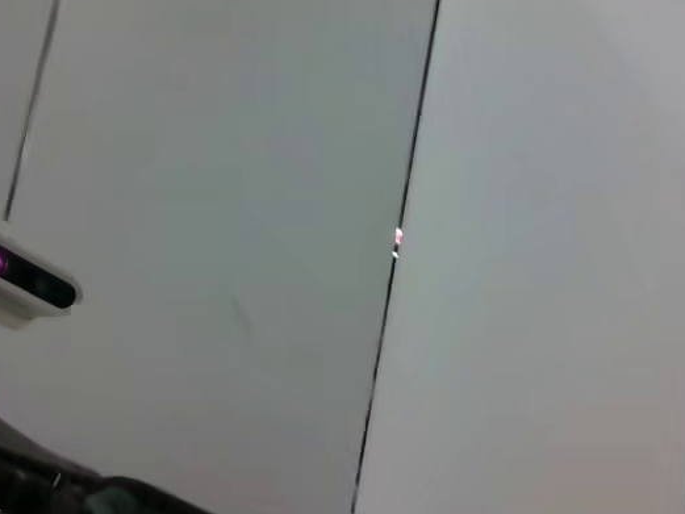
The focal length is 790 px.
### Depth reading at point (5, 80)? I need it in cm. Use a full sentence.
The camera sees point (5, 80) at a depth of 69.9 cm.

### Are the camera and point (28, 97) separated by more than 40 cm?
yes

### Judging from the image, how far is point (28, 97) from point (568, 266)? I need it in cm. Use a full sentence.
The estimated distance from point (568, 266) to point (28, 97) is 49.2 cm.

### How far away does point (146, 274) sit from the point where this was shot? I need it in cm. Use a full sentence.
Relative to the camera, point (146, 274) sits at a depth of 74.6 cm.

### Is the camera closer to point (374, 280) than to point (80, 430)?
no

### Depth to point (201, 103), please. I need it in cm. Use a full sentence.
The depth of point (201, 103) is 78.3 cm.

### Report the depth value at point (568, 266). I need it in cm. Use a full sentence.
The distance from the camera to point (568, 266) is 67.7 cm.

